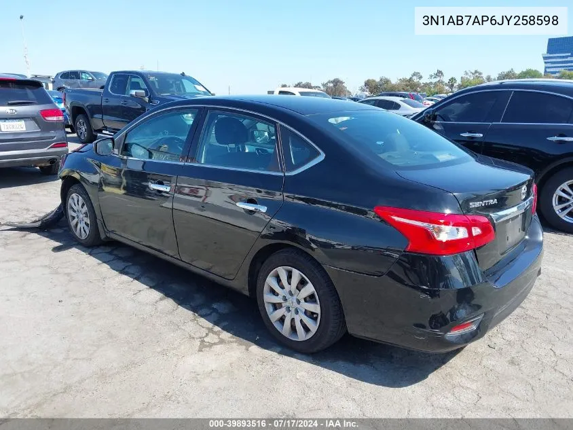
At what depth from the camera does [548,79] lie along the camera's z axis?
611cm

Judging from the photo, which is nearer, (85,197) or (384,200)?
(384,200)

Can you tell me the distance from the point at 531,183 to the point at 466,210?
100cm

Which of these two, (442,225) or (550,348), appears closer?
(442,225)

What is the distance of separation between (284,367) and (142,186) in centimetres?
202

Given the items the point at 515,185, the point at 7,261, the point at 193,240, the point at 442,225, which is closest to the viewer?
the point at 442,225

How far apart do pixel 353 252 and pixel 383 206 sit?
1.03 feet

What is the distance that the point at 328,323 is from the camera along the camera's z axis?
2834 mm

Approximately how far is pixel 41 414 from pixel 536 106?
5.99 metres

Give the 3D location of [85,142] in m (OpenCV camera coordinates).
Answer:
(-5.41, -1.94, 12.38)

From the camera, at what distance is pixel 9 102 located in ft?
23.8

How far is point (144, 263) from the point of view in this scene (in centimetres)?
457

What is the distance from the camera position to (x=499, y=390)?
2.69m

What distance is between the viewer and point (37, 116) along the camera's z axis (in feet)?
24.9

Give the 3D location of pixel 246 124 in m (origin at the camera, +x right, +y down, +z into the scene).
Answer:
(-0.30, -0.67, 3.41)

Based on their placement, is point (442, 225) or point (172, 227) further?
point (172, 227)

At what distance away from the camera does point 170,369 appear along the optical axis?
2.89 m

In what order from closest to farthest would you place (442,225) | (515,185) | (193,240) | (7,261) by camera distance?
(442,225), (515,185), (193,240), (7,261)

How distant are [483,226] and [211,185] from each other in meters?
1.87

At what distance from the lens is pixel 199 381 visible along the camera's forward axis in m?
2.78

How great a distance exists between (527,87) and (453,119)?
3.14 feet

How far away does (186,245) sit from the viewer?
12.0ft

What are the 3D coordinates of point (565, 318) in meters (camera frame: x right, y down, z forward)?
(2.13, 0.79, 3.49)
